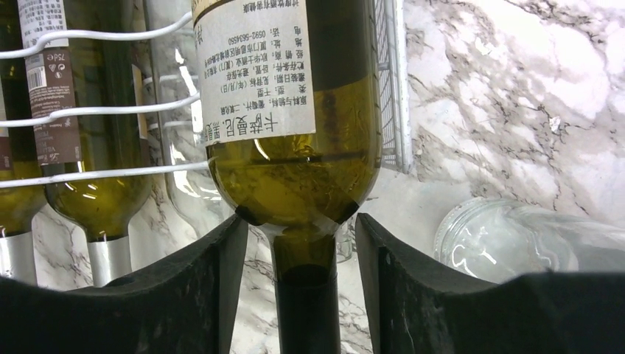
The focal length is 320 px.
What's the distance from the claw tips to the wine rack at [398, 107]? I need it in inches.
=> 2.6 inches
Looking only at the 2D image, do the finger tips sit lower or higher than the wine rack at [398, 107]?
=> lower
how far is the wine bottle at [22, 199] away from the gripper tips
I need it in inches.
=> 10.4 inches
